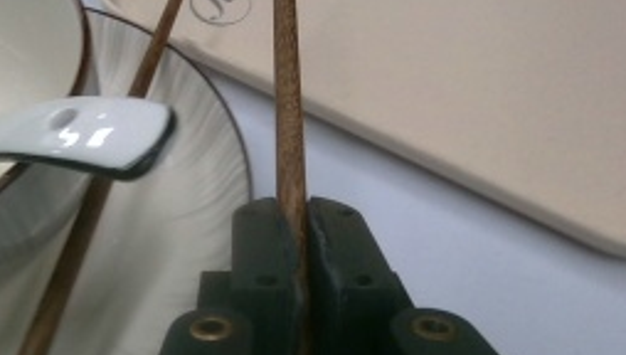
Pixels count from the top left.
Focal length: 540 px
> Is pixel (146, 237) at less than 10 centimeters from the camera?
No
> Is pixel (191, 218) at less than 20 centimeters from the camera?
Yes
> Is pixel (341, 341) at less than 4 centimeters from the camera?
No
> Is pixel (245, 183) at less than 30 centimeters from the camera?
Yes
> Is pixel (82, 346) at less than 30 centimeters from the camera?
Yes
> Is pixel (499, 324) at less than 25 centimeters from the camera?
Yes
